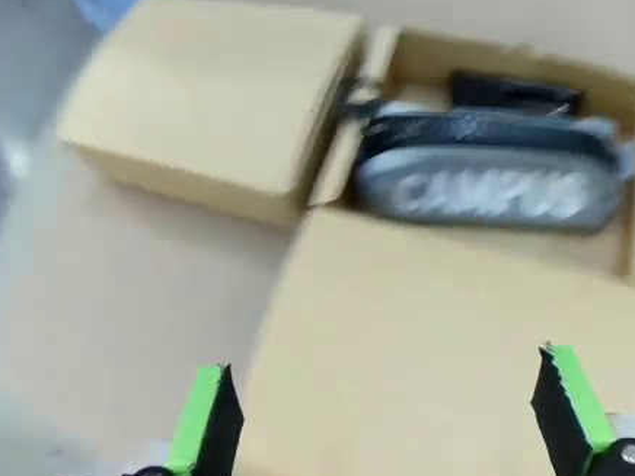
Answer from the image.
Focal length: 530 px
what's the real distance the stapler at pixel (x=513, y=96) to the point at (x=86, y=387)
47 centimeters.
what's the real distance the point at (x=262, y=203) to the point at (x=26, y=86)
186 centimeters.
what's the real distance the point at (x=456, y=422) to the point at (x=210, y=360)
23 centimeters.
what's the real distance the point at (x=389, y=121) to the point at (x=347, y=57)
8 centimeters.
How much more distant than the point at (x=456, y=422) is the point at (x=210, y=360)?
16 centimeters.
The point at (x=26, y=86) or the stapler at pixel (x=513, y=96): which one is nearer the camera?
The stapler at pixel (x=513, y=96).
